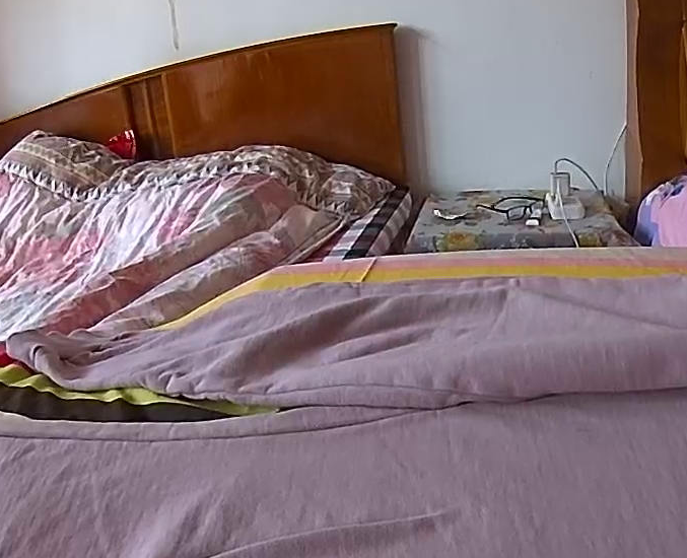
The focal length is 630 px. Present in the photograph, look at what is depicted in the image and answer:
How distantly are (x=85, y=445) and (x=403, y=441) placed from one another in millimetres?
230

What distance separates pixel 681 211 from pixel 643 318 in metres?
0.869

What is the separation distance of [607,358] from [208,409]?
28.3cm

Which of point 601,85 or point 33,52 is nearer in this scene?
point 601,85

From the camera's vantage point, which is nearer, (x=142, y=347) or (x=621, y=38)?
(x=142, y=347)

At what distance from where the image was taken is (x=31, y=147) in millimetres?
1721

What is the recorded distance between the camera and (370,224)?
144.7 cm

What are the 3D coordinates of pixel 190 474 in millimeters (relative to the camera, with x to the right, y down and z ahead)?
(-102, 119, 380)

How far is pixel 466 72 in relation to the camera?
5.328ft

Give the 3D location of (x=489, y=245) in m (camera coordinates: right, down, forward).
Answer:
(0.320, -0.078, 1.368)

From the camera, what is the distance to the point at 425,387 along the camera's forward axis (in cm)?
39.4

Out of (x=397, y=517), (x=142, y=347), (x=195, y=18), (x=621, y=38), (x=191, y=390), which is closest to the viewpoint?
(x=397, y=517)

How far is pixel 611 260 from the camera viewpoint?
1.980ft

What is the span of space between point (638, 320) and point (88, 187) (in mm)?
1583

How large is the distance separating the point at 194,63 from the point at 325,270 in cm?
129.0

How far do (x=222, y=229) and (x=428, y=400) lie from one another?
3.266 feet

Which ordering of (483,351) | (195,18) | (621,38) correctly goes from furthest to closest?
1. (195,18)
2. (621,38)
3. (483,351)

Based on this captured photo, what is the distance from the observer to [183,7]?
1723 millimetres

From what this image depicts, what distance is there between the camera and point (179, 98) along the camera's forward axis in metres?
1.780

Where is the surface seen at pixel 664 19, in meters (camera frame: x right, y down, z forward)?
(0.746, -0.692, 1.337)

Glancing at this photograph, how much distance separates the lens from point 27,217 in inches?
62.73

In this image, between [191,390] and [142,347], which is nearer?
[191,390]

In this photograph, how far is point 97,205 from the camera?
62.69 inches
